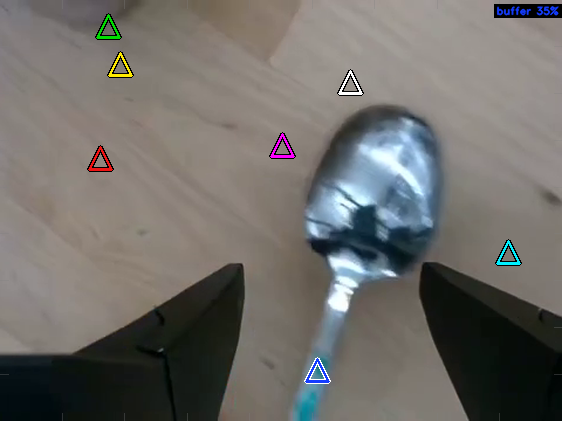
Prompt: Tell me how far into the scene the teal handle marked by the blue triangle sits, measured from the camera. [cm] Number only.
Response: 12.2

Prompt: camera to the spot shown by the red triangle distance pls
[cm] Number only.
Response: 13.7

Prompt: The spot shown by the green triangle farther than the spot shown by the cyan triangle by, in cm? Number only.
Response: 2.2

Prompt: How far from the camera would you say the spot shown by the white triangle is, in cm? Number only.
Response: 11.3

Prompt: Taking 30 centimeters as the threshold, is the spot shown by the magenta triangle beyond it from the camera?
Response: no

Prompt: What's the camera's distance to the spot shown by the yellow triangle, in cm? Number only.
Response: 13.0

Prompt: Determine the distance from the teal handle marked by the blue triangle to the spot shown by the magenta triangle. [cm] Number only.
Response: 7.3

